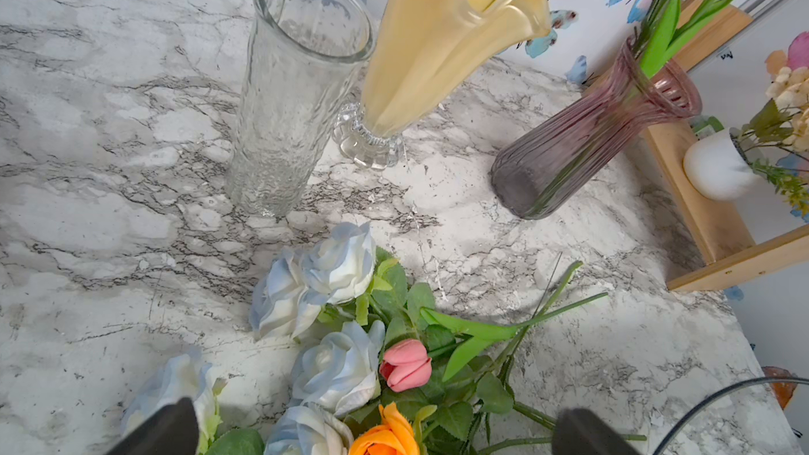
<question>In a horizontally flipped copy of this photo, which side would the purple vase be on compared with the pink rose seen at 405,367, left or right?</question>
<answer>Left</answer>
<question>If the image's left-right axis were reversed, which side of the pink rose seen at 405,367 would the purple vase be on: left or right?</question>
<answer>Left</answer>
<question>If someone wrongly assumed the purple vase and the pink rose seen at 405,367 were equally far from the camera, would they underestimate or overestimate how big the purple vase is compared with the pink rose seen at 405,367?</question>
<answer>Underestimate</answer>
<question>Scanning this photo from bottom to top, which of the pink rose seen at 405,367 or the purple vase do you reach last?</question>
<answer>The purple vase</answer>
